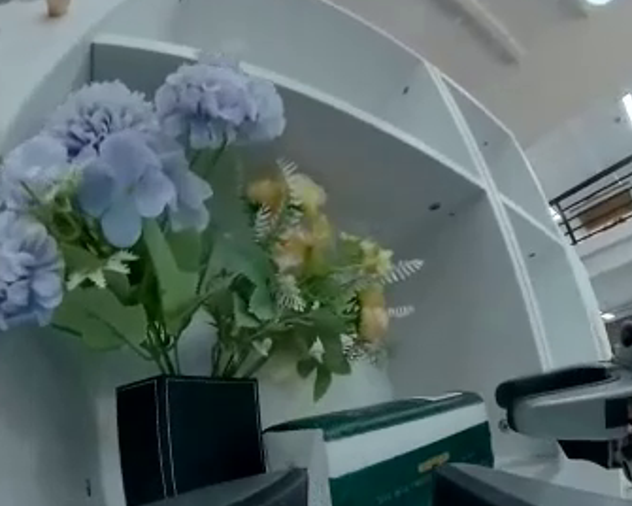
What's the camera depth reading for the spot at <393, 486>?
(1) 22.8 cm (2) 5.6 cm (3) 11.3 cm
Answer: 3
Which object has the greater depth, the pack near <395, 471> or the spot at <566, 163>?
(1) the spot at <566, 163> (2) the pack near <395, 471>
Answer: 1
Quick check: how far is the spot at <544, 151> from the spot at <565, 284>?
(1) 515.4 cm (2) 937.9 cm (3) 283.3 cm (4) 1706.6 cm
Answer: 1
I want the depth gap: how far behind the spot at <402, 361> is the spot at <544, 151>?
(1) 748.0 cm (2) 169.6 cm (3) 356.1 cm (4) 80.7 cm
Answer: 3
From where this photo was taken, how far away is the spot at <274, 180>?
(1) 24.6 cm (2) 14.9 cm
Answer: 1
